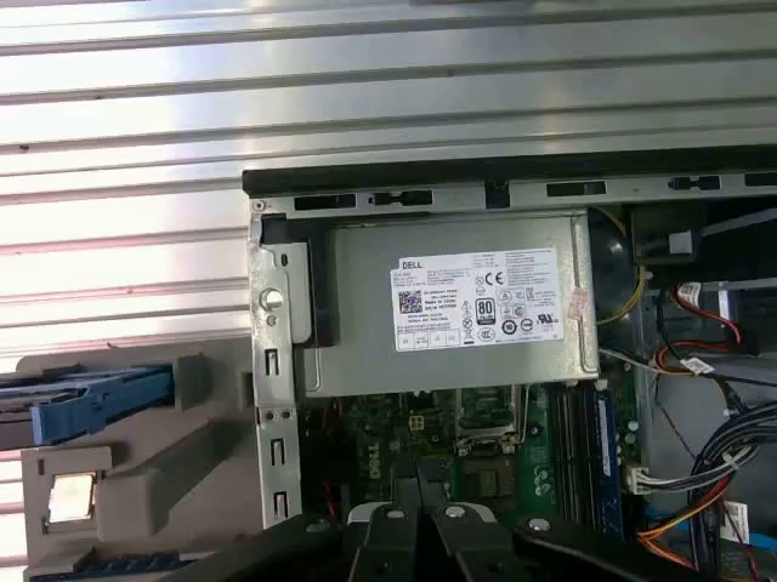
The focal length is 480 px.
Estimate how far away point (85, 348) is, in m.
0.373
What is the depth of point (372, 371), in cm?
21.8
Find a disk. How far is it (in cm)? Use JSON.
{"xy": [103, 399], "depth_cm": 24.9}
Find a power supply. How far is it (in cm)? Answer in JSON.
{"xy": [460, 303], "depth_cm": 22.0}
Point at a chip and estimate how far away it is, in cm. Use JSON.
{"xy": [72, 500], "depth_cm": 35.0}
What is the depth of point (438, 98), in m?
0.388
